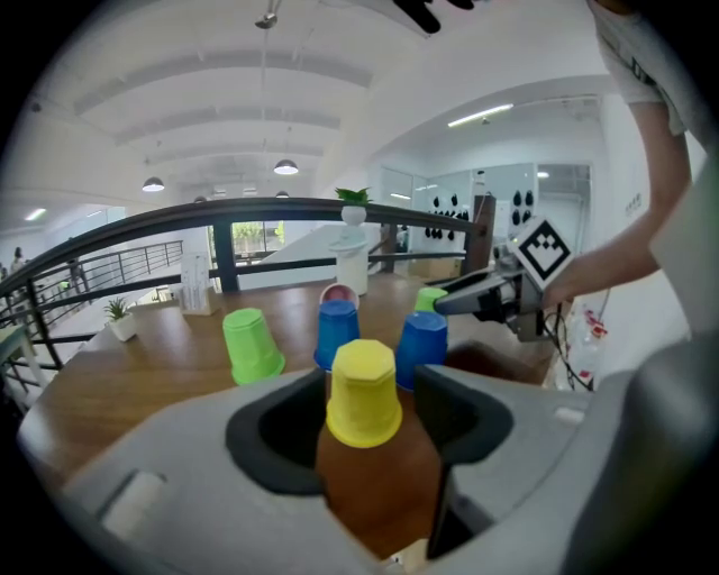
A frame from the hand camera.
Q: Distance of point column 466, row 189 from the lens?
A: Approx. 296.4 centimetres
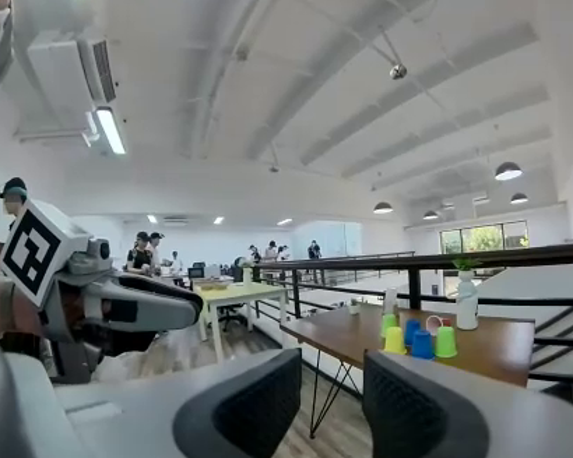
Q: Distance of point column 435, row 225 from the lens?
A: Approx. 525.4 centimetres
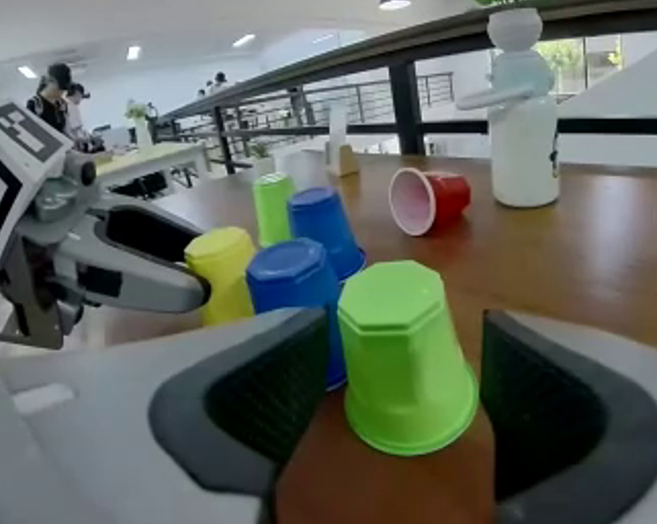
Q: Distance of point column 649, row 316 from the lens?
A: Approx. 14.7 centimetres
